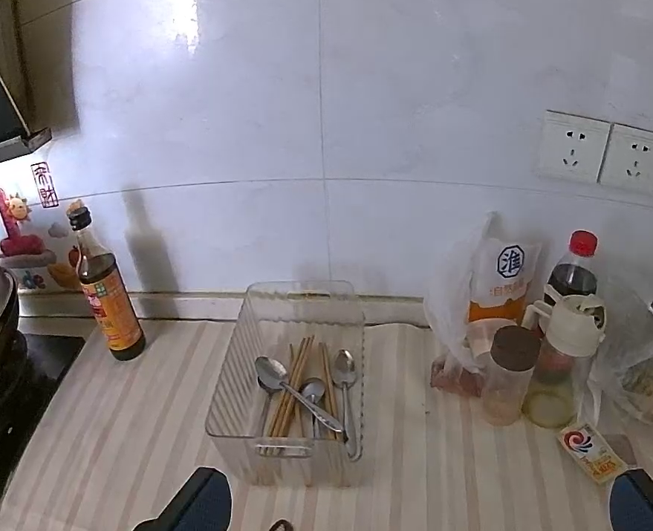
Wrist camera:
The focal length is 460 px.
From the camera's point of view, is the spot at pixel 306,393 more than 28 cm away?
yes

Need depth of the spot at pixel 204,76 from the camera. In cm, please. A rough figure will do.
I'd estimate 51 cm.

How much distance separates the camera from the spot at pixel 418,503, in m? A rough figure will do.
Around 0.43 m.

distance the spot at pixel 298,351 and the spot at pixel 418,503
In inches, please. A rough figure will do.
That's roughly 11 in.

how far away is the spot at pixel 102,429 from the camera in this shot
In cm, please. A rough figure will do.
About 55 cm.

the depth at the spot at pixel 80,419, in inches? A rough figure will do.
I'd say 22 in.

